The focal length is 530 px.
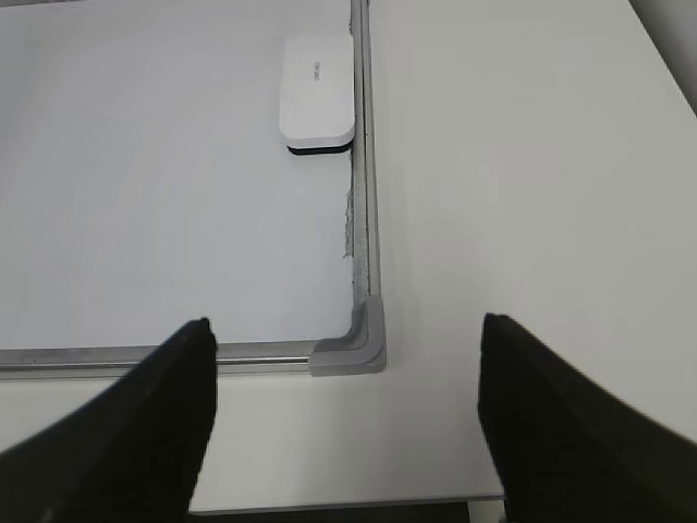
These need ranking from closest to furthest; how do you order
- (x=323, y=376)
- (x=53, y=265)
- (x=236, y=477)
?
(x=236, y=477), (x=323, y=376), (x=53, y=265)

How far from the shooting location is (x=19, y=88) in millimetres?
508

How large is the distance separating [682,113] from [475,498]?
0.349 metres

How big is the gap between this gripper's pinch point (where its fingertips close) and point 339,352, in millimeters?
210

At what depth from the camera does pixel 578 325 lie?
1.121 ft

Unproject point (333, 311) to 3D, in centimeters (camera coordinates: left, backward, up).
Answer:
(1.1, -35.5, -4.6)

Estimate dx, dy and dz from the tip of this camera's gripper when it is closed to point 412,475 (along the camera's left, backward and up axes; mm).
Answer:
(-35, -176, -104)

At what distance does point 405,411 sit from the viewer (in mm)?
318

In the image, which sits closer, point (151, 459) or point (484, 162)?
point (151, 459)

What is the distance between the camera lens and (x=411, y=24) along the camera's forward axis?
0.530 m

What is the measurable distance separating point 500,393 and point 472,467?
216 mm

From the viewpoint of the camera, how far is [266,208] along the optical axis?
0.409 meters

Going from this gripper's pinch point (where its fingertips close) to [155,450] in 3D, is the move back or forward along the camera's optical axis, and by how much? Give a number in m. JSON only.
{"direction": "back", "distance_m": 0.036}

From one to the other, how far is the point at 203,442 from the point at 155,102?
0.434 m

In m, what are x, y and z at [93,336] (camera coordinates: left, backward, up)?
(0.170, -0.355, -0.062)

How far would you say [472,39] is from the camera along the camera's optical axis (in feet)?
1.672

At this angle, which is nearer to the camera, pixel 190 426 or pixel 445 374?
pixel 190 426

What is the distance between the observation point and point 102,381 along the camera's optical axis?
0.339 meters

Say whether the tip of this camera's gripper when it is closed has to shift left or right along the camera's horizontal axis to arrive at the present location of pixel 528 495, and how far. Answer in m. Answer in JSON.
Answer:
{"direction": "right", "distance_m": 0.032}

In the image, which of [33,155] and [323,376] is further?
[33,155]

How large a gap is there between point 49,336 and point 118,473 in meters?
0.334

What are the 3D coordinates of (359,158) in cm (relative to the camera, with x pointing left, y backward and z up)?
(-0.7, -43.3, 6.7)

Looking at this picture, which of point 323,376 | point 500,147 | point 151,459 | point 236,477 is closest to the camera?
point 151,459

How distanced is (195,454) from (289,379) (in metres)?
0.233

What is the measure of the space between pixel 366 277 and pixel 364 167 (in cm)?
10.5

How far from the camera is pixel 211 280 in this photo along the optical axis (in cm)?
37.4

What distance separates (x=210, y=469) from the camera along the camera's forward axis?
0.306 m
